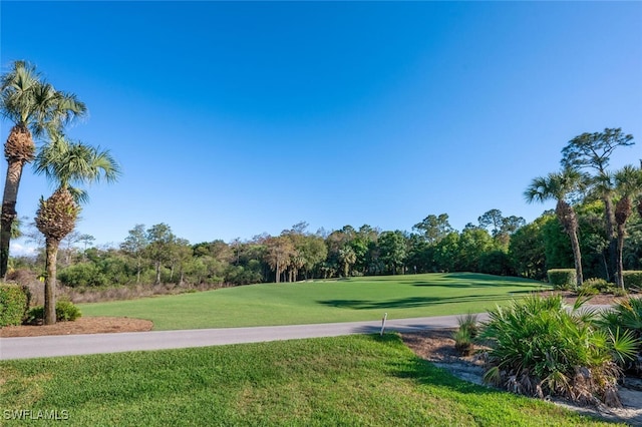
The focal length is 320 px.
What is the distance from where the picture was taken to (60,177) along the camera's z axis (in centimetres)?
1137

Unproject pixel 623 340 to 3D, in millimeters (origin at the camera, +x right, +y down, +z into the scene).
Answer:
(6836, 2868, 7328)

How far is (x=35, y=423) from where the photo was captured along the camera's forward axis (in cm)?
489

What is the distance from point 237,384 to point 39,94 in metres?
13.7

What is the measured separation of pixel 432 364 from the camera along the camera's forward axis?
7844mm

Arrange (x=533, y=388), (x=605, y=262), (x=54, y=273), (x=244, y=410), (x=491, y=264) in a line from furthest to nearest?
1. (x=491, y=264)
2. (x=605, y=262)
3. (x=54, y=273)
4. (x=533, y=388)
5. (x=244, y=410)

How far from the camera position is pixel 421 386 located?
642 cm

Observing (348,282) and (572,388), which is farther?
(348,282)

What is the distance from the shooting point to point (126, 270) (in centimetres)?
3991

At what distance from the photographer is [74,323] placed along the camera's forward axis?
10.8m

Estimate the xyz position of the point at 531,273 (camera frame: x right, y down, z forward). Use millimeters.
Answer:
(34699, 9855, 53531)

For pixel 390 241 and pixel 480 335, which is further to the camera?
pixel 390 241

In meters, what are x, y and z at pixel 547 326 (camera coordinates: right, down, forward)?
(4.80, 2.40, 6.88)

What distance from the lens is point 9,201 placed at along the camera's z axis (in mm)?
12445

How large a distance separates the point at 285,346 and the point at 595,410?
20.4 ft

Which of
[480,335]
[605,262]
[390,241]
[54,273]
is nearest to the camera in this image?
[480,335]

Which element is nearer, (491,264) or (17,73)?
(17,73)

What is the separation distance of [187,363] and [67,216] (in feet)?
25.9

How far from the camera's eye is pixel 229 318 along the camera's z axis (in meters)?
12.6

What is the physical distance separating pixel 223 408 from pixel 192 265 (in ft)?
141

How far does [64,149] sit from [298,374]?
35.9 ft

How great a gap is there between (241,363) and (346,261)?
5824 centimetres

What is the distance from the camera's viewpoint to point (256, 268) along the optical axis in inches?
2128
